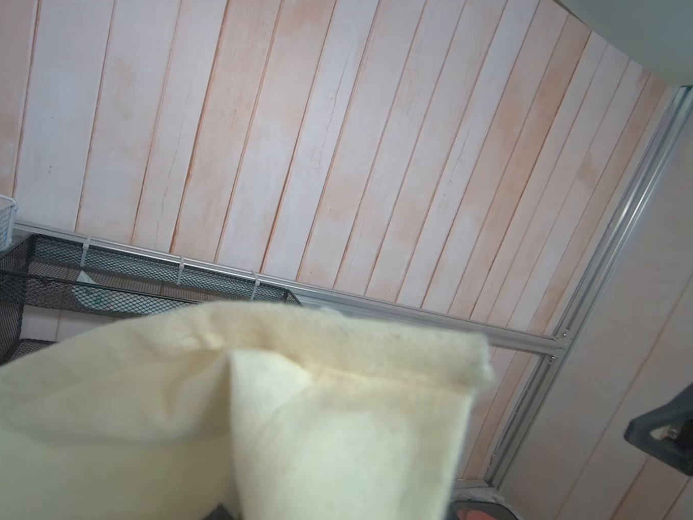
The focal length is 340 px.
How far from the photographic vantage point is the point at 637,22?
0.639 metres

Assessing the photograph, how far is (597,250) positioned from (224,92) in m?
0.858

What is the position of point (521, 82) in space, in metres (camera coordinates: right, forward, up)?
(0.298, 0.648, 0.292)

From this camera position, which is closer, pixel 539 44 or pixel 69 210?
pixel 69 210

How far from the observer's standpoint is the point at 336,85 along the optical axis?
1.634 feet

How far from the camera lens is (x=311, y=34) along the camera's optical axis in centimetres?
46.1

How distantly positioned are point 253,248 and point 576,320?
2.510 ft

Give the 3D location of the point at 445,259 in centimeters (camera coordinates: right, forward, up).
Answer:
(18.4, 69.7, 0.1)

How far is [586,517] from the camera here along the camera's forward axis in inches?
31.81

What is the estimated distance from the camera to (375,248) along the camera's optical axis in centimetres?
61.6

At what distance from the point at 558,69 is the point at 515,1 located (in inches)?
5.84

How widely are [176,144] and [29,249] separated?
20.2 cm

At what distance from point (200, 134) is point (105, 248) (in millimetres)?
181

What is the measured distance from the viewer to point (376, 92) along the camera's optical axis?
20.89 inches

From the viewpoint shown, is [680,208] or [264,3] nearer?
[264,3]

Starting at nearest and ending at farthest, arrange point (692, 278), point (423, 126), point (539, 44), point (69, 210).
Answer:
point (69, 210) < point (423, 126) < point (539, 44) < point (692, 278)

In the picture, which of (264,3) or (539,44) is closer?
(264,3)

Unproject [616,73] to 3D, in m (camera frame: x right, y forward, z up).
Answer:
(0.501, 0.733, 0.334)

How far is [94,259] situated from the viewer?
1.201 ft

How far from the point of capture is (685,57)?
70.9 centimetres

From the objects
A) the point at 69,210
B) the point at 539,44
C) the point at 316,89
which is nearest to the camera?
the point at 69,210

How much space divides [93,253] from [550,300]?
35.78 inches

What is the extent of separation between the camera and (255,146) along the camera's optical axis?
1.530ft
